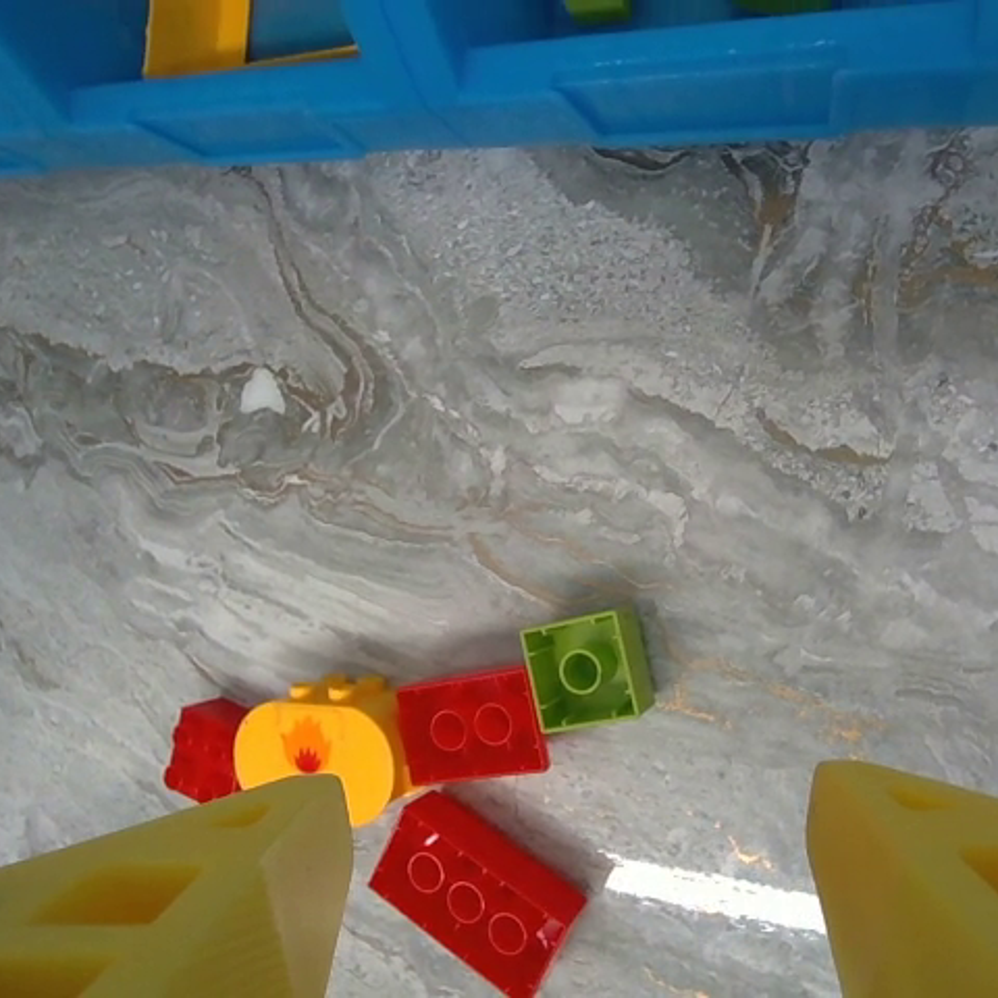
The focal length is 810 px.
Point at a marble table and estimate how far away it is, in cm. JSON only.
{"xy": [899, 479], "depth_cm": 23.1}
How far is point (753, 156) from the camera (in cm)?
24.7
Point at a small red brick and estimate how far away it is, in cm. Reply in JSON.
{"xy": [204, 751], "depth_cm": 29.4}
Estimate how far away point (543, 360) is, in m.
0.271
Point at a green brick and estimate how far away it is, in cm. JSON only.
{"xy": [587, 666], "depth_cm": 24.7}
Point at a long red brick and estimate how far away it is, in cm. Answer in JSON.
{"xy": [477, 893], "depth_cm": 25.0}
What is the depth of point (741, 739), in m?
0.245
